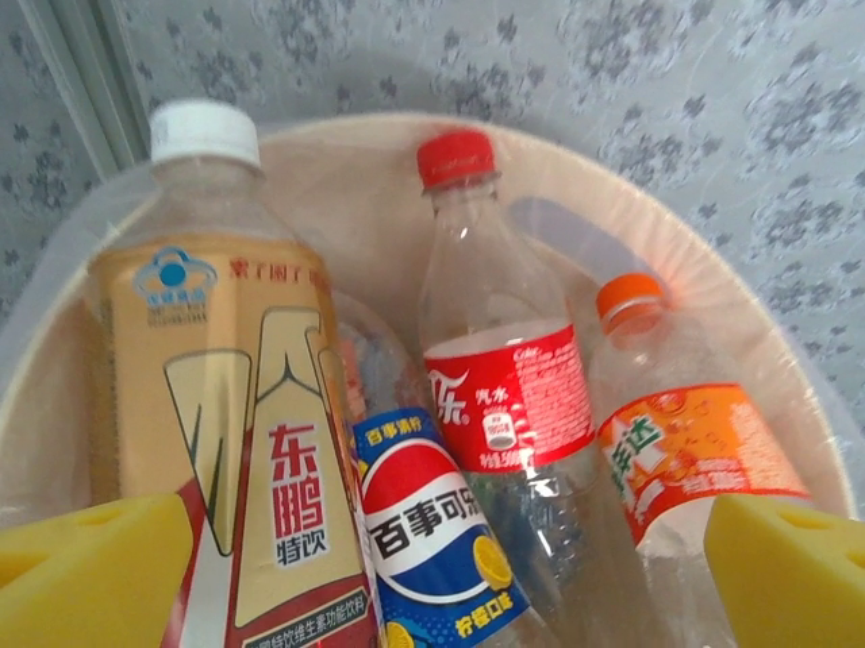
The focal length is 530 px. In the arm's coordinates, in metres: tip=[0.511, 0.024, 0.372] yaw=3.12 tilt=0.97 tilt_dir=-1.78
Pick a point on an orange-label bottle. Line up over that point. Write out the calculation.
Orange-label bottle: at (685, 444)
Where the gripper would land: (378, 563)
Gap right in the image: about 0.098 m
Gap up in the image: about 0.036 m
Image right, in the arm's axes = (cos(yaw), sin(yaw)) = (cos(3.12), sin(3.12)) = (-1.000, 0.022)
Image up, in the arm's axes = (-sin(yaw), cos(yaw)) = (-0.022, -1.000)
Move = gap right * image right + gap up * image up = 0.098 * (-1.000, 0.022) + 0.036 * (-0.022, -1.000) = (-0.099, -0.034) m
Target = tip + move = (0.511, 0.024) + (-0.099, -0.034) = (0.412, -0.010) m
Length of the move = sqrt((-0.099)^2 + (-0.034)^2) = 0.105 m
Lined up before the move (within 0.02 m)? 0.105 >= 0.02, so no
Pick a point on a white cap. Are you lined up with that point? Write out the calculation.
White cap: at (187, 127)
Where the gripper would land: (378, 563)
Gap right in the image: about -0.074 m
Gap up in the image: about 0.117 m
Image right, in the arm's axes = (cos(yaw), sin(yaw)) = (cos(3.12), sin(3.12)) = (-1.000, 0.022)
Image up, in the arm's axes = (-sin(yaw), cos(yaw)) = (-0.022, -1.000)
Move = gap right * image right + gap up * image up = -0.074 * (-1.000, 0.022) + 0.117 * (-0.022, -1.000) = (0.071, -0.119) m
Target = tip + move = (0.511, 0.024) + (0.071, -0.119) = (0.582, -0.095) m
Length of the move = sqrt(0.071^2 + (-0.119)^2) = 0.139 m
Lined up (within 0.02 m)? 0.139 >= 0.02, so no
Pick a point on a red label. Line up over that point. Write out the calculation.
Red label: at (511, 404)
Where the gripper would land: (378, 563)
Gap right in the image: about 0.043 m
Gap up in the image: about 0.052 m
Image right, in the arm's axes = (cos(yaw), sin(yaw)) = (cos(3.12), sin(3.12)) = (-1.000, 0.022)
Image up, in the arm's axes = (-sin(yaw), cos(yaw)) = (-0.022, -1.000)
Move = gap right * image right + gap up * image up = 0.043 * (-1.000, 0.022) + 0.052 * (-0.022, -1.000) = (-0.044, -0.051) m
Target = tip + move = (0.511, 0.024) + (-0.044, -0.051) = (0.467, -0.027) m
Length of the move = sqrt((-0.044)^2 + (-0.051)^2) = 0.067 m
Lined up before the move (within 0.02 m)? 0.067 >= 0.02, so no
